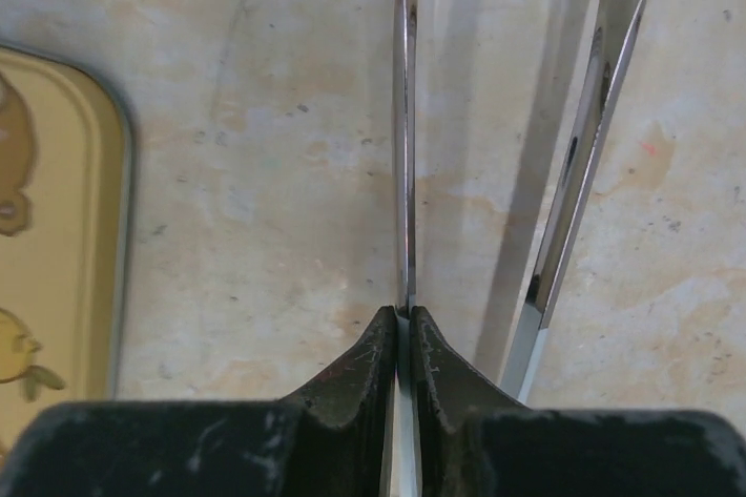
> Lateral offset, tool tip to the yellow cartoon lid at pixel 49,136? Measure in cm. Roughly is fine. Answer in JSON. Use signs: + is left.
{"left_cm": 10}
